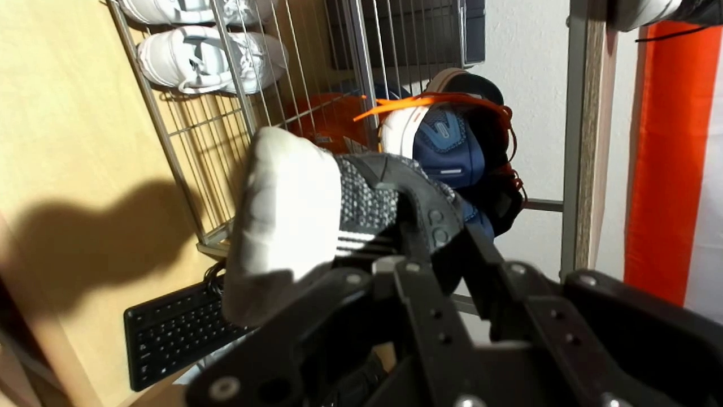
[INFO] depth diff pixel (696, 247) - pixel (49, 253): 313 mm
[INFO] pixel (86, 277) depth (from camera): 606 mm
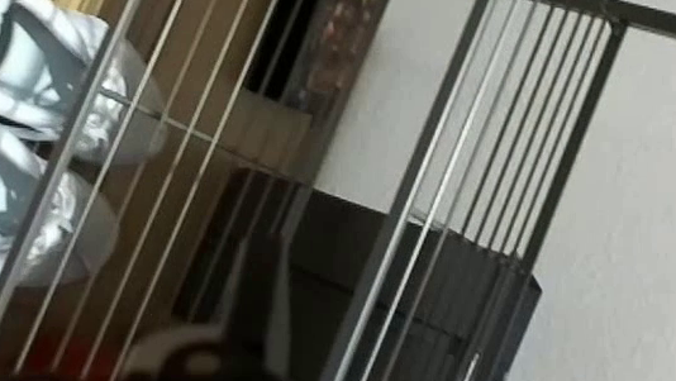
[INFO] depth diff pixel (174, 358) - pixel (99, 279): -832 mm
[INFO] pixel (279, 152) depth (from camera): 1176 mm
